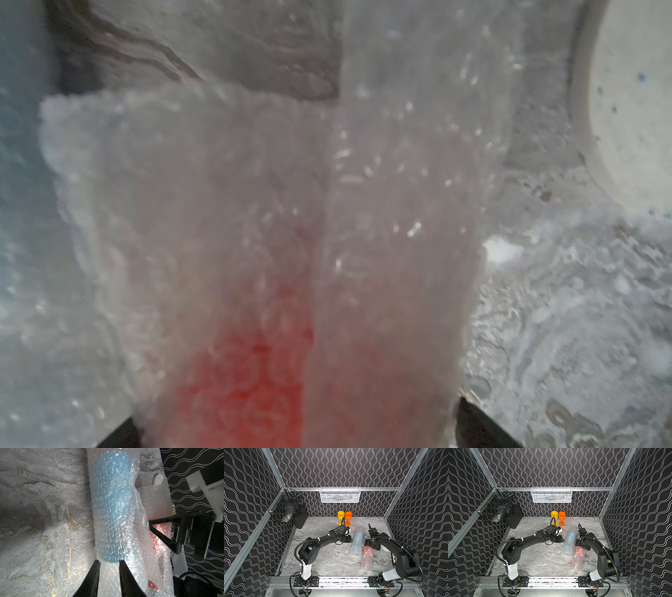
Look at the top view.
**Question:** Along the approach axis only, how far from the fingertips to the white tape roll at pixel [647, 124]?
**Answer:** 7.5cm

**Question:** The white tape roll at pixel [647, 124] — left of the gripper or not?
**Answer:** no

